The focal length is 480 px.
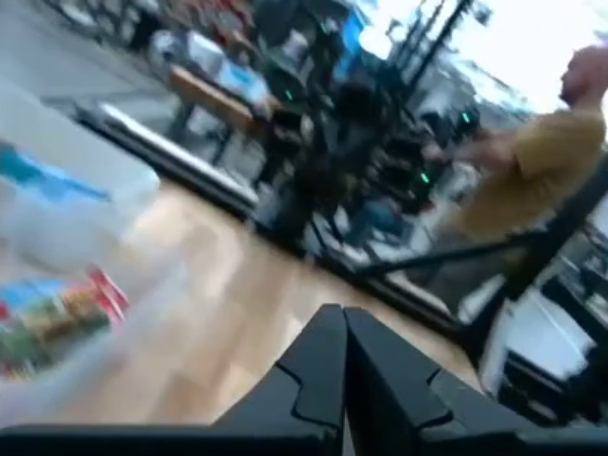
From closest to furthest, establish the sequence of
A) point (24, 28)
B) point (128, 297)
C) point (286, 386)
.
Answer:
point (286, 386)
point (128, 297)
point (24, 28)

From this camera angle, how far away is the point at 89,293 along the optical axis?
1.129 feet

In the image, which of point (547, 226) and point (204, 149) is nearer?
point (547, 226)

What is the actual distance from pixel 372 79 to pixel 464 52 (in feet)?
9.186

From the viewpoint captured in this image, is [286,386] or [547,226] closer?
[286,386]

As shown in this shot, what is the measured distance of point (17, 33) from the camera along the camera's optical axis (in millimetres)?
3536

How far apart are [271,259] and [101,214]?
323 millimetres

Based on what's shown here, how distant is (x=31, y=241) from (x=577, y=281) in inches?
39.20

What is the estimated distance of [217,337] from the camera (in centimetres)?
46.7

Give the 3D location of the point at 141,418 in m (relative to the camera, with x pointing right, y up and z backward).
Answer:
(-0.115, -0.135, -0.335)

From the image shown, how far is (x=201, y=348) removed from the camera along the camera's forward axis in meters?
0.440

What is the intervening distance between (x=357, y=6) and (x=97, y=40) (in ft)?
7.304

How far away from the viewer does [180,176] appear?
77.1 centimetres

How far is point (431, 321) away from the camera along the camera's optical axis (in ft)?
2.622

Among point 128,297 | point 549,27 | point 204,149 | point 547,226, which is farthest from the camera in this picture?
point 549,27

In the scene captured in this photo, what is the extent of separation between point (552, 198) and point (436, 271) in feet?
2.355

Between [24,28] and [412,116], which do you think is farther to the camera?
[24,28]

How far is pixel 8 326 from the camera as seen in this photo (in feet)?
0.919

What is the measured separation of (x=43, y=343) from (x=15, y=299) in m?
0.059

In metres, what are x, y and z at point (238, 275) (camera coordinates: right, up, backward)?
(-0.082, -0.060, -0.606)

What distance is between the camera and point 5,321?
0.285m

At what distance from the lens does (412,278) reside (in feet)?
2.840

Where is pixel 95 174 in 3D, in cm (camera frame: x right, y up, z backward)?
(-22.6, 5.8, -52.6)
